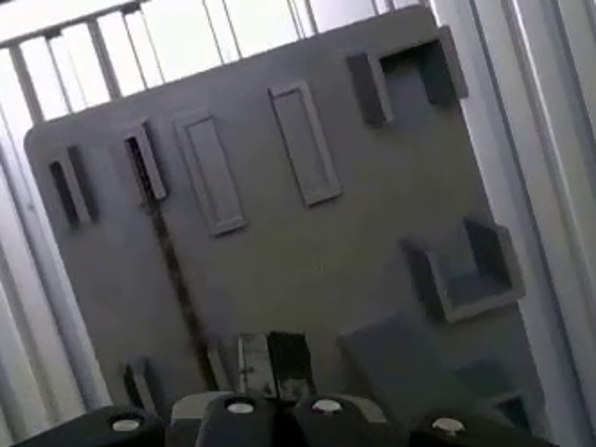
The surface at 15,157 lies at a distance from the tray located at 354,248 of about 6.7 inches.
The actual distance between the surface at 252,135 and the surface at 341,275 is close to 3.2 inches.
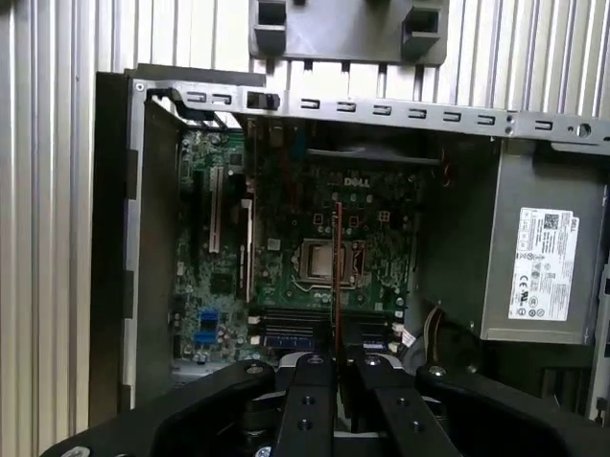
The motherboard located at 219,246 lies at a distance from the grey metal power supply located at 545,257 of about 11.0 inches.
The actual distance between the surface at 221,162 and the surface at 166,150 is close to 2.4 inches.
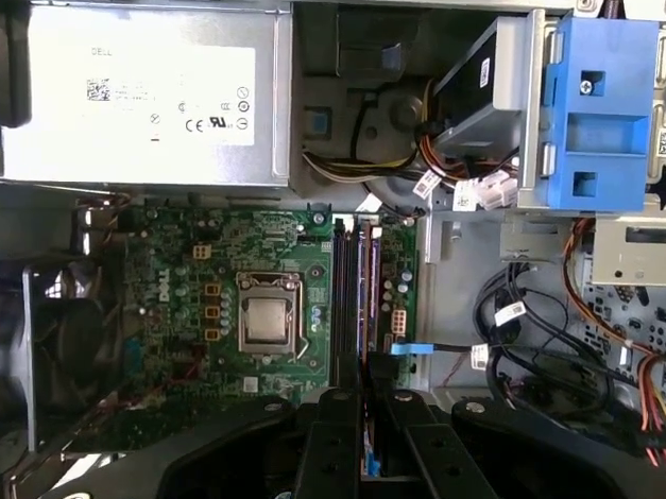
The surface at 596,118 lies at a distance from the motherboard located at 204,271 of about 10.9 inches.
The actual distance between the surface at 141,432 and the surface at 357,268 is close to 7.8 inches.
